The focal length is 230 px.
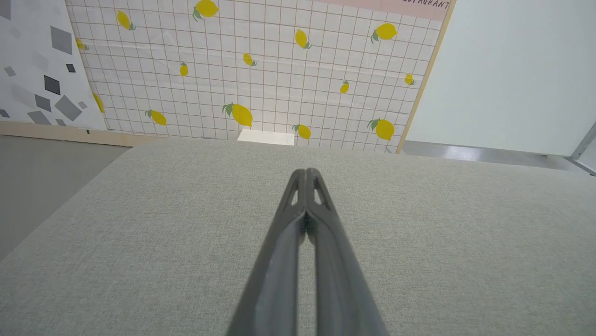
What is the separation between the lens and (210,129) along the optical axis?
3.123ft

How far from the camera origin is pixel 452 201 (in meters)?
0.326

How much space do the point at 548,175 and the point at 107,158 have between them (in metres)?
1.402

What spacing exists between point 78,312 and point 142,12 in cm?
87.3

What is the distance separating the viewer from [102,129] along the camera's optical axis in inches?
37.61

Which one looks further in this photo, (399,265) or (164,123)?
(164,123)

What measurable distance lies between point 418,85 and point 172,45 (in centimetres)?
90.0

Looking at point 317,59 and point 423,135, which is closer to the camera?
point 317,59

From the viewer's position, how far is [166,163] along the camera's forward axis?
14.20 inches

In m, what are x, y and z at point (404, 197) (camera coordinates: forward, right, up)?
(0.326, 0.156, -0.054)

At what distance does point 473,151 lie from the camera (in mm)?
1211

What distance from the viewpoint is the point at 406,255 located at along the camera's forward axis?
24.2cm

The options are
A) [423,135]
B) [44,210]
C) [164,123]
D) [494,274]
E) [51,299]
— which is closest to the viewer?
[51,299]

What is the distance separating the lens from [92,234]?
0.235m

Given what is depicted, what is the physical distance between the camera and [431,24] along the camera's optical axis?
2.449ft

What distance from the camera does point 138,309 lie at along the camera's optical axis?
0.584 feet

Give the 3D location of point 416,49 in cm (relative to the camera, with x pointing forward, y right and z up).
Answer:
(78.7, 42.2, 38.8)

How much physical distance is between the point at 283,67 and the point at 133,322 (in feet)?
2.614

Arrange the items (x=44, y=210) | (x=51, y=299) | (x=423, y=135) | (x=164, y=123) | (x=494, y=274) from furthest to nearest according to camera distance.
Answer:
(x=423, y=135) > (x=164, y=123) > (x=44, y=210) > (x=494, y=274) > (x=51, y=299)

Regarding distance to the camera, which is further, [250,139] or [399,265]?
[250,139]

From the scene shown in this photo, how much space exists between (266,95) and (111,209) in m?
0.686

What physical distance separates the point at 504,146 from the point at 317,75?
1131mm

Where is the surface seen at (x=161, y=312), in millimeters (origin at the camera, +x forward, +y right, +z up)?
(178, -110, -124)
